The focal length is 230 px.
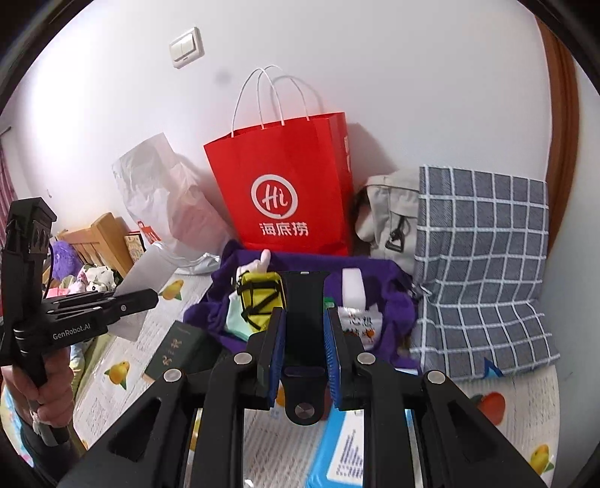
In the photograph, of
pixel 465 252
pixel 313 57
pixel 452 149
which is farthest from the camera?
pixel 452 149

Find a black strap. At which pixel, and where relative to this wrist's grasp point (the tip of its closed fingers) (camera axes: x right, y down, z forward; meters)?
(260, 284), offset (-0.072, 0.010, 0.237)

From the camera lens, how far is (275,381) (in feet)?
0.248

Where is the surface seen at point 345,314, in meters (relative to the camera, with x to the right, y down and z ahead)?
(0.055, 0.080, 0.310)

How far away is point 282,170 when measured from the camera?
34.6 centimetres

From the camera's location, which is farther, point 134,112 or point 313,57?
point 134,112

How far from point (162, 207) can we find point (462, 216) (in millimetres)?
494

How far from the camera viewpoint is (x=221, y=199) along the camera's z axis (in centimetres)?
56.3

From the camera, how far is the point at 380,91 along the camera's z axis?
32.3 centimetres

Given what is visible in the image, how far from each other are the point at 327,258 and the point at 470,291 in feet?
0.859

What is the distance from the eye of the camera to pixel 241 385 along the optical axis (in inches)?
2.70

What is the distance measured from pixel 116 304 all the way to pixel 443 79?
55.0 cm

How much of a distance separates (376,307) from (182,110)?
0.598m

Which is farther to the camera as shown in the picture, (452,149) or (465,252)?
(452,149)

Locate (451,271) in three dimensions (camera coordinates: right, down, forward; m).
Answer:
(0.215, 0.023, 0.291)

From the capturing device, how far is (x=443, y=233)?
272 millimetres

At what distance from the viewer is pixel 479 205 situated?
0.253 m

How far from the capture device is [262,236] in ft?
1.485
